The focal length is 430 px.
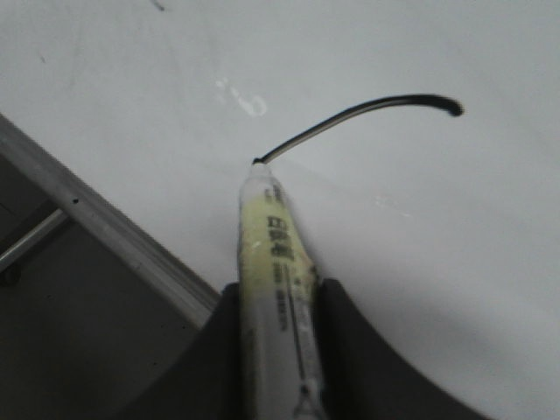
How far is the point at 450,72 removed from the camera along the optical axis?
0.439 ft

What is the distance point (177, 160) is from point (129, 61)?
53mm

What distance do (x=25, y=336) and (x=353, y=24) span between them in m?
1.30

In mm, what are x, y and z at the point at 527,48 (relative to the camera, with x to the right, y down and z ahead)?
(69, -43, 123)

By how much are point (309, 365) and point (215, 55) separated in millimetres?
134

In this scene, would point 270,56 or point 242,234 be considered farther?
point 270,56

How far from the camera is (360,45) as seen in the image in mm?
147

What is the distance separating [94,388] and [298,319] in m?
1.16

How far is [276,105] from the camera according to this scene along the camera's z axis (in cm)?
16.4

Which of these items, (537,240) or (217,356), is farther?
(537,240)

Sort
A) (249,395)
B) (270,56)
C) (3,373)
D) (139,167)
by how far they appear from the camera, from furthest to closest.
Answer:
(3,373) → (139,167) → (270,56) → (249,395)

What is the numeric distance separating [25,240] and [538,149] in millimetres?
1324

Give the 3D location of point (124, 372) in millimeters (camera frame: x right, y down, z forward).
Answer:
(-398, 428, 1080)

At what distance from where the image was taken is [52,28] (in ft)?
0.74

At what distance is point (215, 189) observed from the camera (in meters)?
0.18

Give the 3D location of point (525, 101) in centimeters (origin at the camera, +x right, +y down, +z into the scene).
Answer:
(7.0, -2.9, 12.5)

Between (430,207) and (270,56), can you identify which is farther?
(270,56)

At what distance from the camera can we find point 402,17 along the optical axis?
0.14m

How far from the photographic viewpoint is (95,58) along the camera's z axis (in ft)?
0.69

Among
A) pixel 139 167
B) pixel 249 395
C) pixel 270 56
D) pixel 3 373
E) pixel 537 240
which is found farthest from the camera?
pixel 3 373

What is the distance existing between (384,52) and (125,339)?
115.4cm

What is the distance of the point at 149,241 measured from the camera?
204 millimetres

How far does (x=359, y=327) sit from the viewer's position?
0.09 meters
